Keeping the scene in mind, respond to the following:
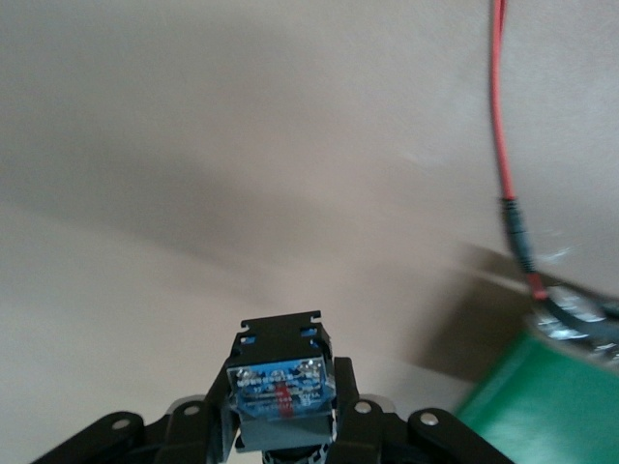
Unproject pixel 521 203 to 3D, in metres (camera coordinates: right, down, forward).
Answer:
(0.137, -0.022, 0.244)

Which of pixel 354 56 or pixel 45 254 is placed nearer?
pixel 354 56

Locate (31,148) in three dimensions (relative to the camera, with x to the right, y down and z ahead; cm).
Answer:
(-18.1, -5.7, 23.9)

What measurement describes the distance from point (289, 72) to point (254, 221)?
0.099m

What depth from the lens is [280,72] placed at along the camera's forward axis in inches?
8.42

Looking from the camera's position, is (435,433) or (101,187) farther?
(101,187)

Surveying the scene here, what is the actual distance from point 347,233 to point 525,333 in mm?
125

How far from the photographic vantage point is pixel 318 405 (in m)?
0.128

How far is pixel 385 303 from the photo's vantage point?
284 millimetres

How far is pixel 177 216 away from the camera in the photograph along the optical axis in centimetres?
25.7

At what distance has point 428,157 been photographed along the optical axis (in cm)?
23.3

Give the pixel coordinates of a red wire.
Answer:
(498, 115)

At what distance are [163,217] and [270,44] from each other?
0.133 metres

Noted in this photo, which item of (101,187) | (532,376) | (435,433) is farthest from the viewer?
(101,187)

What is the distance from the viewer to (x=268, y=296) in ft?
0.936

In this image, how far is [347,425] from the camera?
0.348 ft

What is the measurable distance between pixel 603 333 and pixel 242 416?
0.678 feet

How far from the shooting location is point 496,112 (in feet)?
0.720
